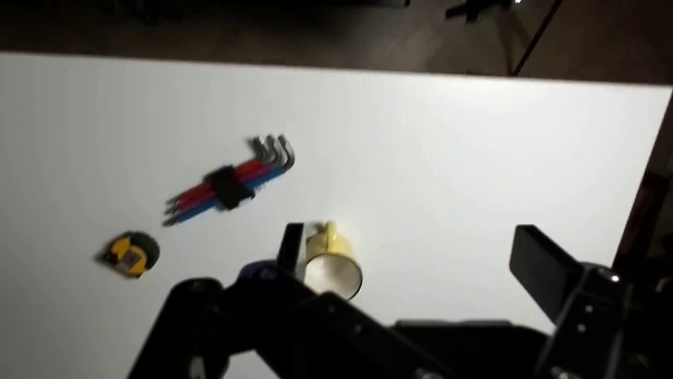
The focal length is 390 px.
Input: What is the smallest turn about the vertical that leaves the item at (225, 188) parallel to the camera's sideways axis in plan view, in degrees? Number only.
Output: 35
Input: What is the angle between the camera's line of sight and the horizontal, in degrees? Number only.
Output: 69
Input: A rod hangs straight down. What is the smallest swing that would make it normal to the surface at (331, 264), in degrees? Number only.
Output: 4
